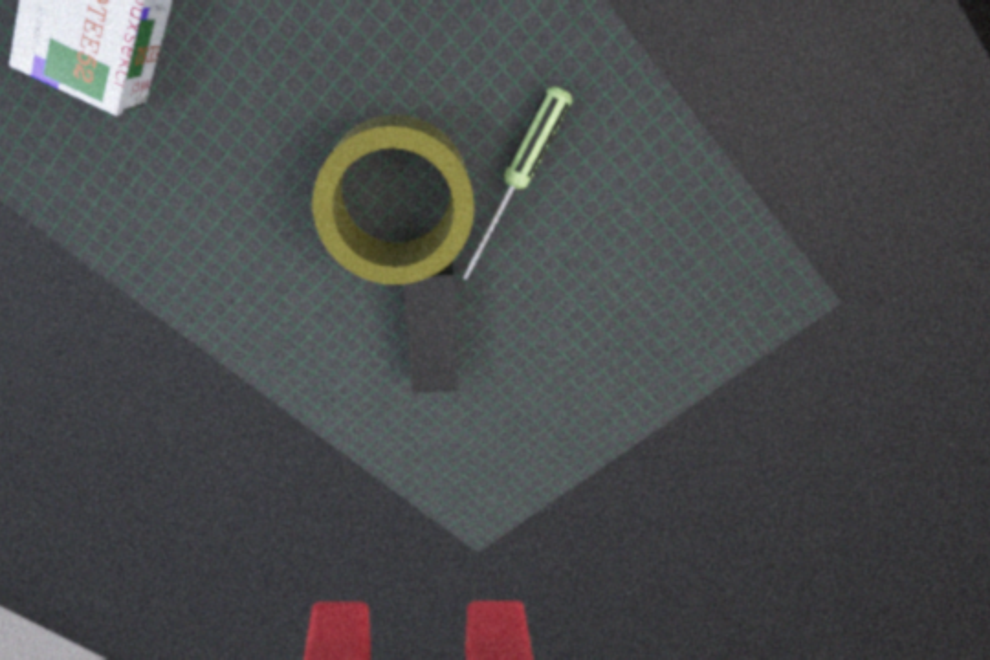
In the tool frame, the box @ <92, 48> is offset from the fingertips by 18.2 cm left, 8.8 cm up and 29.7 cm forward.
Aligning the claw with the screwdriver @ <530, 151> in the gripper's frame takes 7.4 cm right and 2.8 cm up.
The Euclidean distance from the gripper fingertips to the roll of tape @ <380, 252> is 31.6 cm.
